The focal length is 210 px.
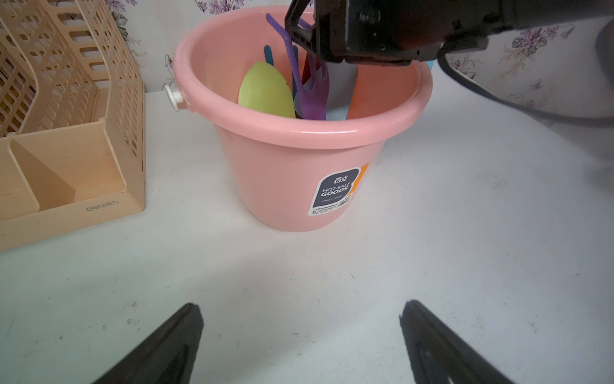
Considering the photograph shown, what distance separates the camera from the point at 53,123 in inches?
11.13

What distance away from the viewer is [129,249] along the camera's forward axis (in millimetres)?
259

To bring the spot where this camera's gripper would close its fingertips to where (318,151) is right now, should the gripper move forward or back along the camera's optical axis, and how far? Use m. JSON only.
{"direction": "forward", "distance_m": 0.057}

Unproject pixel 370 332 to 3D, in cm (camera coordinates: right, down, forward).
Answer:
(7.2, 14.2, 22.8)

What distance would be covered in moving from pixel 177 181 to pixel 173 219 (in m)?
0.062

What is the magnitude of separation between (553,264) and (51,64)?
0.746m

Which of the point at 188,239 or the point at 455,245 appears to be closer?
the point at 188,239

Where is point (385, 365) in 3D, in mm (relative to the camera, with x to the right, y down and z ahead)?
(82, 163, 214)

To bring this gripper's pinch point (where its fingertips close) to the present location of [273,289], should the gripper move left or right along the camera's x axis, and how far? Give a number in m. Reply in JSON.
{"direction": "left", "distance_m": 0.034}

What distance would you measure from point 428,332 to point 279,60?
0.292 metres

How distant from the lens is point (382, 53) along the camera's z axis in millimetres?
126

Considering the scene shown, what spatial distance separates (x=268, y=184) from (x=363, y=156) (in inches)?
3.33

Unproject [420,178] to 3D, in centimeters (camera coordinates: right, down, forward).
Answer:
(19.7, -1.8, 36.1)

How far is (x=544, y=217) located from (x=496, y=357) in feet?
0.785

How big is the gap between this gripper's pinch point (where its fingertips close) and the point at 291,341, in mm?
155

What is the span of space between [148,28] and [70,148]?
29.0cm

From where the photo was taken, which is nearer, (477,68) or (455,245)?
(455,245)

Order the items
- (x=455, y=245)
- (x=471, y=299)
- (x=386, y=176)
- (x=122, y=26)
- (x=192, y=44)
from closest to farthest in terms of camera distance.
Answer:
(x=192, y=44) → (x=471, y=299) → (x=455, y=245) → (x=386, y=176) → (x=122, y=26)

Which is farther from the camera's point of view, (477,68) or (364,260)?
(477,68)

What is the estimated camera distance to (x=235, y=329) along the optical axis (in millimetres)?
220

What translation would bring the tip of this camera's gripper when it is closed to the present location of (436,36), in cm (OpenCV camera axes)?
(6.2, -11.7, 0.5)

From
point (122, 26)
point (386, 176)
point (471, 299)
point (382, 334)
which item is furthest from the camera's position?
point (122, 26)

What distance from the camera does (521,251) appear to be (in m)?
0.296

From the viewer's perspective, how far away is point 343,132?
0.129m

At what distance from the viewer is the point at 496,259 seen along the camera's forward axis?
0.940 ft

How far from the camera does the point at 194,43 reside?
180mm

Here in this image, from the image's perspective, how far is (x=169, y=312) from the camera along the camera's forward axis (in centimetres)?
22.5
